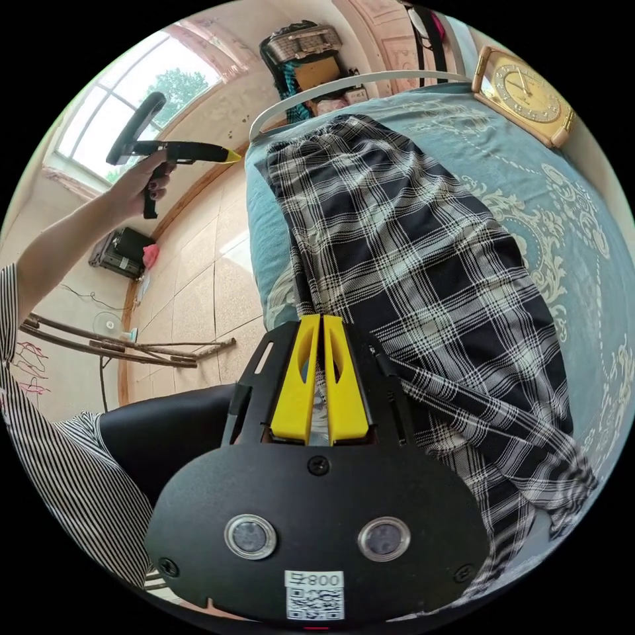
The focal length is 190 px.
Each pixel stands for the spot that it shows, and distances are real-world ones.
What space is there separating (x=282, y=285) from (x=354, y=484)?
188mm

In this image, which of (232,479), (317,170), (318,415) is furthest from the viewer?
(317,170)

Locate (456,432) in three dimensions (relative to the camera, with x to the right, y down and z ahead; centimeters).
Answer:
(11.5, 9.2, 11.6)

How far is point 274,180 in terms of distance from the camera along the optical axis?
0.25m

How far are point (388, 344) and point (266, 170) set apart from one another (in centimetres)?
35.3

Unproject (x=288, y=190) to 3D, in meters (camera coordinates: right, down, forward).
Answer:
(-0.047, -0.199, 0.237)

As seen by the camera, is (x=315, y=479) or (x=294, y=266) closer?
(x=315, y=479)

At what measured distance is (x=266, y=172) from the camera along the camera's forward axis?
0.26m

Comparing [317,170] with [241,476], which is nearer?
[241,476]

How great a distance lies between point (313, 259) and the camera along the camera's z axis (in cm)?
19.7

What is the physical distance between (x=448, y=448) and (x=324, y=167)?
38.7cm

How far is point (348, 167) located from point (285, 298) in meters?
0.23

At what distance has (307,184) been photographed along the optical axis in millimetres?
232

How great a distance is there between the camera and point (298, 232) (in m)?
0.21

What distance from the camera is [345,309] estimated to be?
0.595 ft

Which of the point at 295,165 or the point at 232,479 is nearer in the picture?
the point at 232,479

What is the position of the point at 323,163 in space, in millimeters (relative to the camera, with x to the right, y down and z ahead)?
(5, -263, 239)

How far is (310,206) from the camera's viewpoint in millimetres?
221

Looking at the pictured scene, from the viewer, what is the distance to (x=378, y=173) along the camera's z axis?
0.20 meters

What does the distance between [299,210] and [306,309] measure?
0.468 ft

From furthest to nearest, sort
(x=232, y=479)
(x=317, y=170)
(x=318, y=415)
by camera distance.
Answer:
(x=317, y=170) → (x=318, y=415) → (x=232, y=479)

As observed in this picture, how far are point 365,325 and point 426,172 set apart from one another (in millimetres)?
233

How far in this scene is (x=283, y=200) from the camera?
0.766ft
